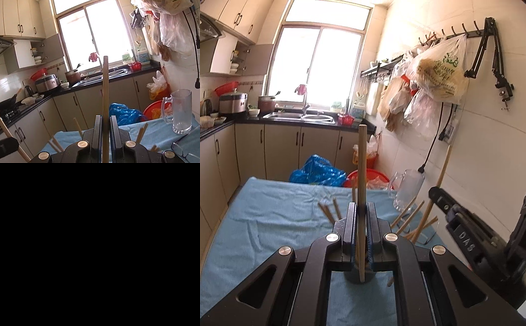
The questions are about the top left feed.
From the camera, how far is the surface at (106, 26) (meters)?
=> 1.922 meters
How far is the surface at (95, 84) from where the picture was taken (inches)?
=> 58.7 inches
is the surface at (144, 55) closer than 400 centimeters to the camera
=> Yes
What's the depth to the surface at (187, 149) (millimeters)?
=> 279 millimeters
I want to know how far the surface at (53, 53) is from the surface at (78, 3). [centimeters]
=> 101.5 centimeters
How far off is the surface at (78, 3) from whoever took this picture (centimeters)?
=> 192.0 centimeters
